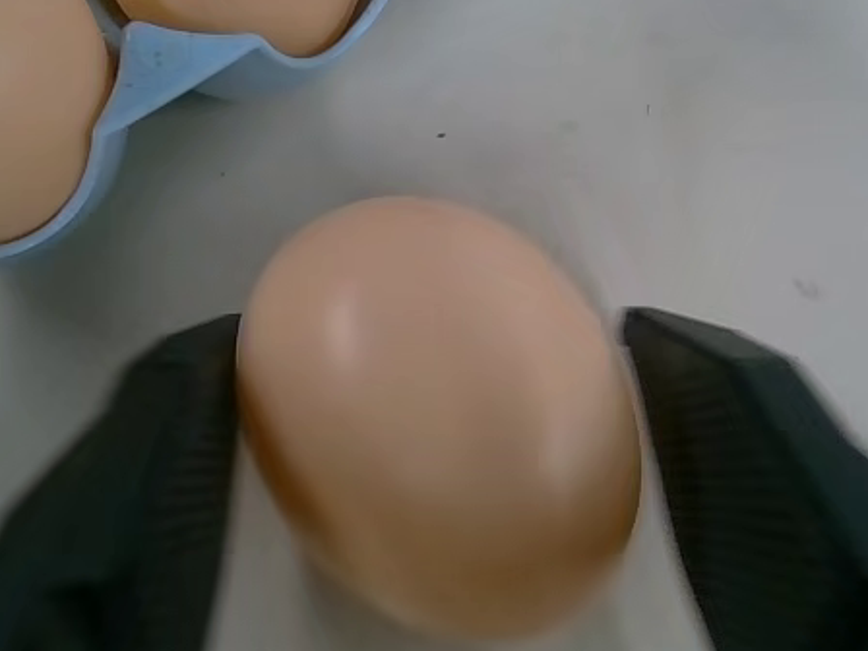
* **width of the egg in scene:** 43 mm
* **the egg range from camera:** 75 mm
